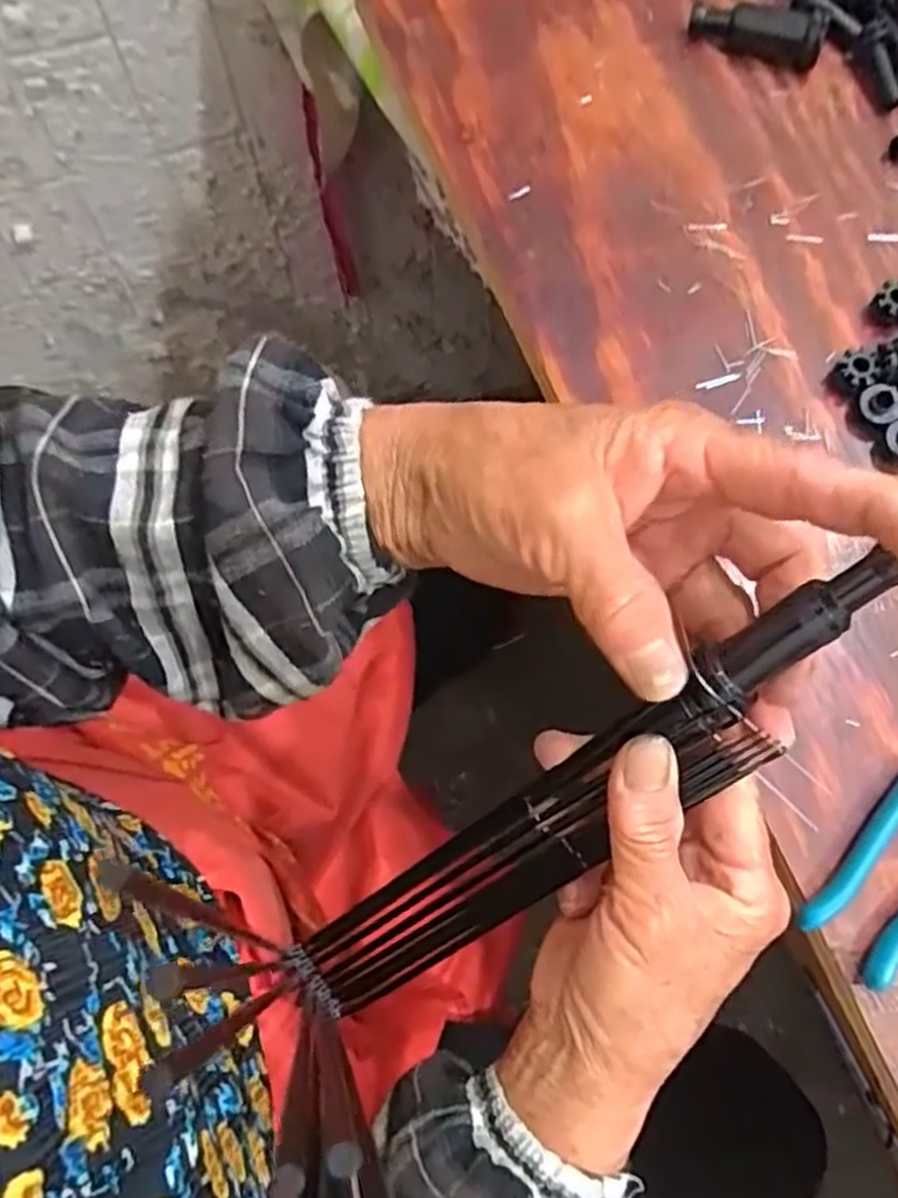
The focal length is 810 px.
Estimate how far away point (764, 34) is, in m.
0.386
